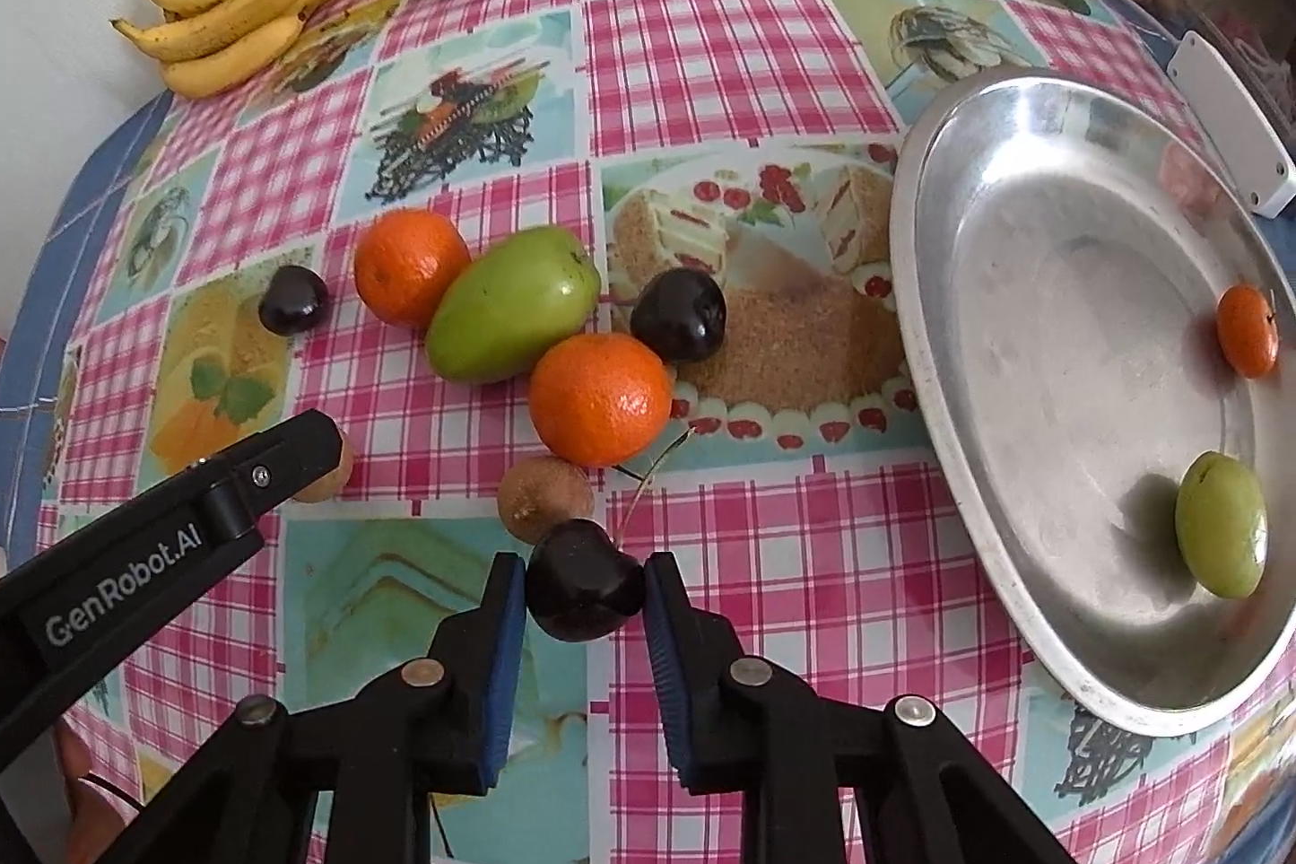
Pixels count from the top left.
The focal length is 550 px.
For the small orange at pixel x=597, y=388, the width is 1.4 in.
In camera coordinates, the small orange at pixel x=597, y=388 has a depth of 5.3 in.
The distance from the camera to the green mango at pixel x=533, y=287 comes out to 5.8 in.
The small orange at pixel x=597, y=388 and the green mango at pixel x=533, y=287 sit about 1.4 in from each other.
